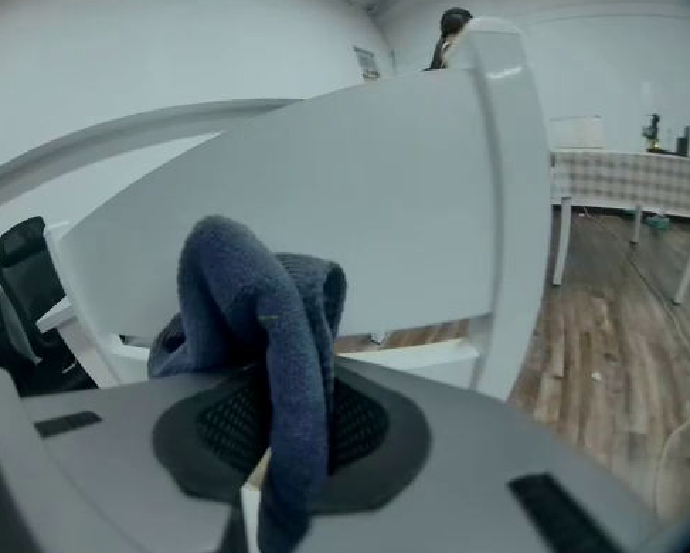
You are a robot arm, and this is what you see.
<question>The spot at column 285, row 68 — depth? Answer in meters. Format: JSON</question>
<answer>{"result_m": 1.098}</answer>
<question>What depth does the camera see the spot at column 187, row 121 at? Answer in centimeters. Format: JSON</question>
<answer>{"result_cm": 86.3}</answer>
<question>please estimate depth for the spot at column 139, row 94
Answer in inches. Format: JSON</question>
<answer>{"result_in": 21.5}</answer>
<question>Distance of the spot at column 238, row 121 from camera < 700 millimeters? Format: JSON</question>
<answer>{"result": false}</answer>
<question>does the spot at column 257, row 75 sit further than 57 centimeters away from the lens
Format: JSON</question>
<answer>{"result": true}</answer>
